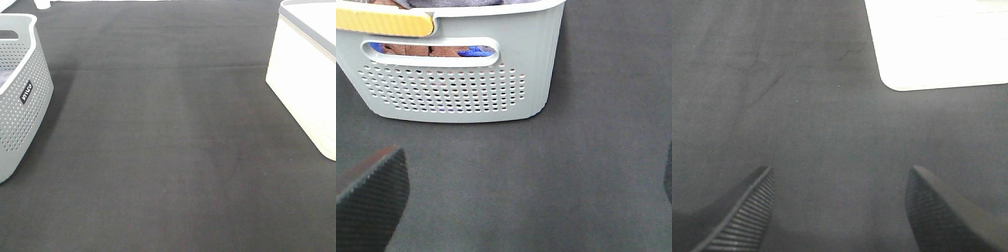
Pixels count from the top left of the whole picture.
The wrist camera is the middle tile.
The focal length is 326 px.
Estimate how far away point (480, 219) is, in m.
0.344
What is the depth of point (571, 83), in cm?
46.3
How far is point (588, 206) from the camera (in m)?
0.356
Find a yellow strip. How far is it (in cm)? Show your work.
Position in the image: (378, 20)
Endpoints: (377, 34), (380, 4)
Size in the image = sqrt((380 - 377)^2 + (34 - 4)^2) = 30 px
Real size ≈ 2.5 cm
Distance = focal length * real size / size in the image = 326 * 2.5 / 30 = 27.2 cm
